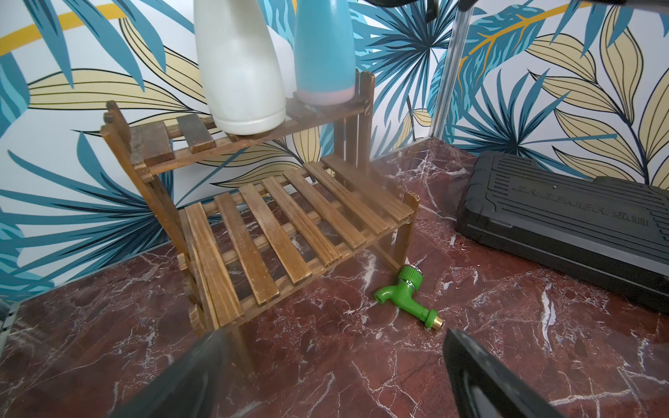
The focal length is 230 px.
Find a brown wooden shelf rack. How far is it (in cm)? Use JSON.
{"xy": [275, 225], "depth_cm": 32.5}
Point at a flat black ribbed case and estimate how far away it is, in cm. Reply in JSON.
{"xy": [564, 225], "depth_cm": 42.1}
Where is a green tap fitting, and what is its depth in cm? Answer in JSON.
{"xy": [405, 293], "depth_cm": 38.8}
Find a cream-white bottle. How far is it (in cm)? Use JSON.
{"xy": [239, 72], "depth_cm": 21.7}
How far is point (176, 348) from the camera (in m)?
0.356
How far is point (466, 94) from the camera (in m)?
0.782
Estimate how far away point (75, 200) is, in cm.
41.4
